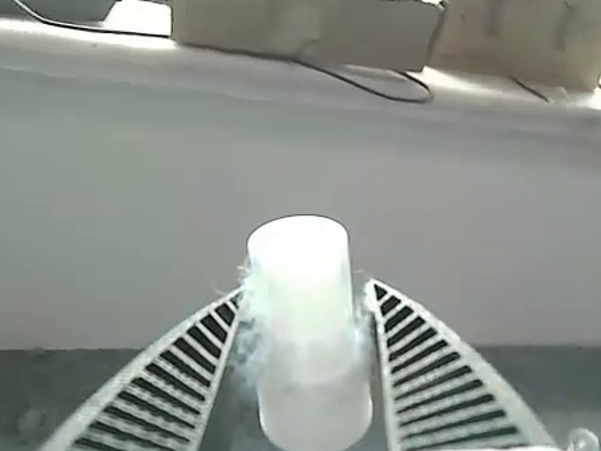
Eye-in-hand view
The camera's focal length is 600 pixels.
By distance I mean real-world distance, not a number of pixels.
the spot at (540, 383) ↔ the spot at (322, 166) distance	32.9 centimeters
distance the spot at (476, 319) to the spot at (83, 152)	42.5 centimeters
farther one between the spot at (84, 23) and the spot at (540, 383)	the spot at (540, 383)
